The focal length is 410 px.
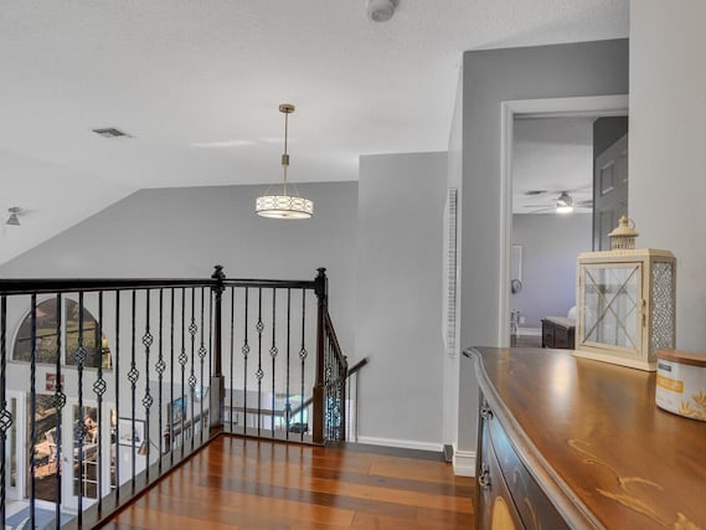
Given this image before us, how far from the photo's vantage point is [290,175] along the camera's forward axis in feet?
19.0

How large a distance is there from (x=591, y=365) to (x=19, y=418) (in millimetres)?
9333

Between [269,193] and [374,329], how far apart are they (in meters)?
2.82

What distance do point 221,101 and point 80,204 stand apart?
4634 millimetres

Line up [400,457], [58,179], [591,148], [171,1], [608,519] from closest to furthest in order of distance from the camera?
[608,519]
[171,1]
[400,457]
[591,148]
[58,179]

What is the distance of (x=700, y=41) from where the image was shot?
1111mm

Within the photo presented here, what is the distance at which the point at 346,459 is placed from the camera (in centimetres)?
237

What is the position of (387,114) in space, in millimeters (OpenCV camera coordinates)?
(294, -1280, 3534)

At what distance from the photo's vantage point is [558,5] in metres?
2.07

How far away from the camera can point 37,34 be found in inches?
90.7

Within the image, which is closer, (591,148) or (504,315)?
(504,315)

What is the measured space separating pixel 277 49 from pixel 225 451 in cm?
241

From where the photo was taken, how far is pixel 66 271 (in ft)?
23.3

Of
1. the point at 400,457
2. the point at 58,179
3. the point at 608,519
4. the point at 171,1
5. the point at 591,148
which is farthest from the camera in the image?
the point at 58,179

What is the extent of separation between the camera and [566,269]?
757cm

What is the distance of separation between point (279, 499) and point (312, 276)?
4.30 metres

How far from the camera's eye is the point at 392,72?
276 centimetres

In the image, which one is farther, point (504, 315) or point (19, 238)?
point (19, 238)

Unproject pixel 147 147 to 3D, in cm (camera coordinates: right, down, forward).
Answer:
(-227, -130, 448)

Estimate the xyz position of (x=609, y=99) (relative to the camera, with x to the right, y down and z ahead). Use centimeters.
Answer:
(144, -92, 236)

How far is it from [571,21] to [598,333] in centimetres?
185

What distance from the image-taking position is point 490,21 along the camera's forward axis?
7.20 feet
